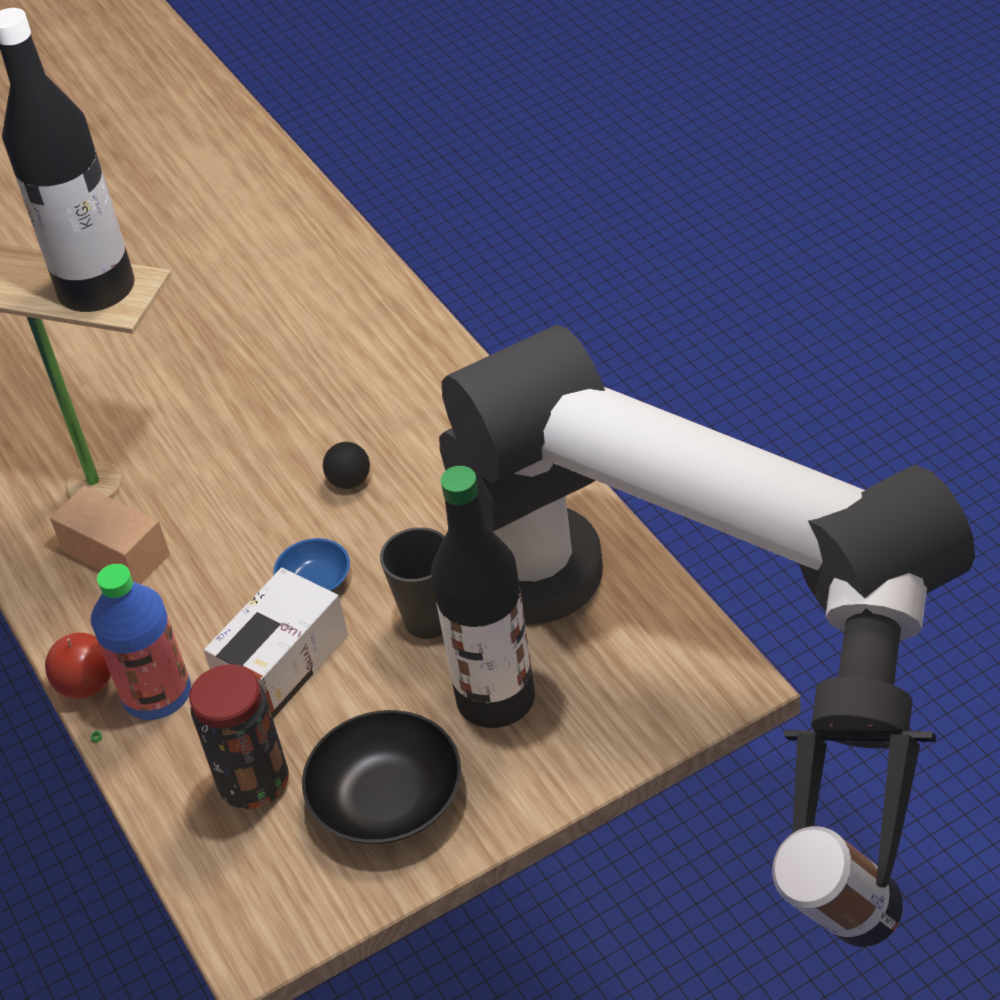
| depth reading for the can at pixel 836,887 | 1.55 m |
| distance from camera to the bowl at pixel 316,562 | 2.04 m |
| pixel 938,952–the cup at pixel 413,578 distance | 0.91 m |
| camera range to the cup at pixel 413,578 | 1.97 m |
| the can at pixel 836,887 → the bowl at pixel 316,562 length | 0.71 m |
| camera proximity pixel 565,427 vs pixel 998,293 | Pixel 565,427 |
